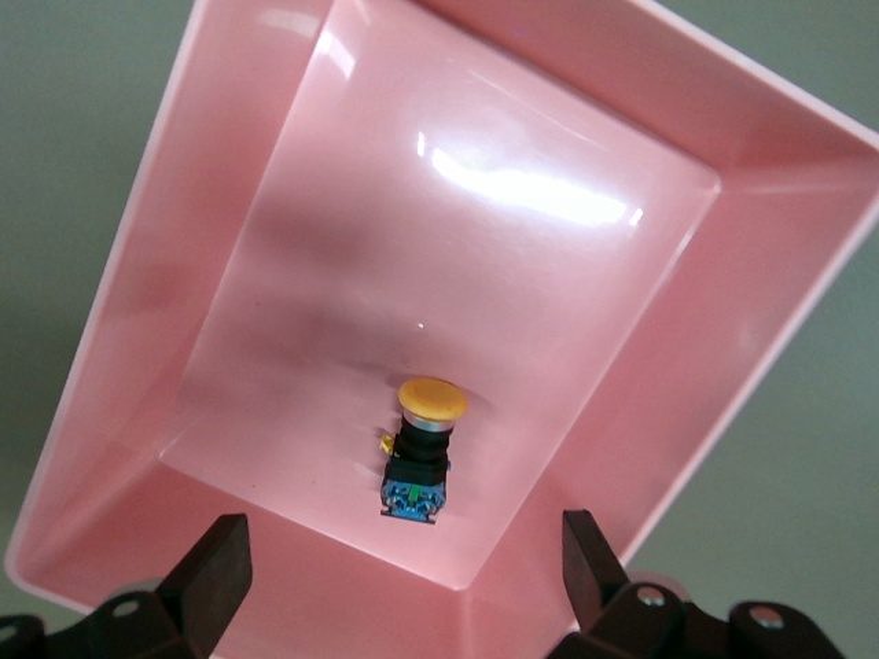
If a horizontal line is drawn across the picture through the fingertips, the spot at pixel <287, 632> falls below it.
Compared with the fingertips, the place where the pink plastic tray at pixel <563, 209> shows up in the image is higher.
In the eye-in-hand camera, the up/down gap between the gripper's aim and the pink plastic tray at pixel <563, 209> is 4.3 inches up.
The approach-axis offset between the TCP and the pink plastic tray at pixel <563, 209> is 5.1 inches.
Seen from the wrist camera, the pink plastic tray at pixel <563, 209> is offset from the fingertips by 3.0 inches to the right.
